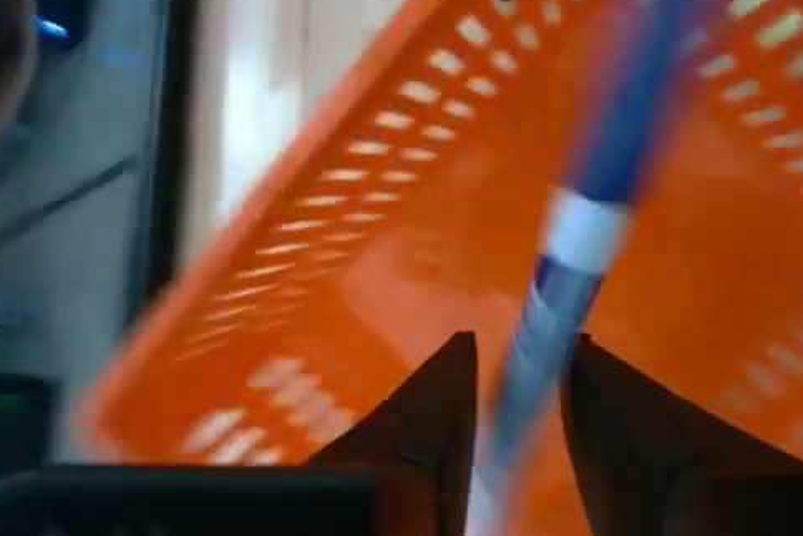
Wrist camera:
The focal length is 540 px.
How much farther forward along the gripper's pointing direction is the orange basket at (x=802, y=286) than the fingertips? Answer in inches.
1.0 inches.
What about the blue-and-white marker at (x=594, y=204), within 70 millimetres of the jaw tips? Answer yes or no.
Yes.
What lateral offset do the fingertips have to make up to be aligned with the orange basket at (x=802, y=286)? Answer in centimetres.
7.1 centimetres to the right.
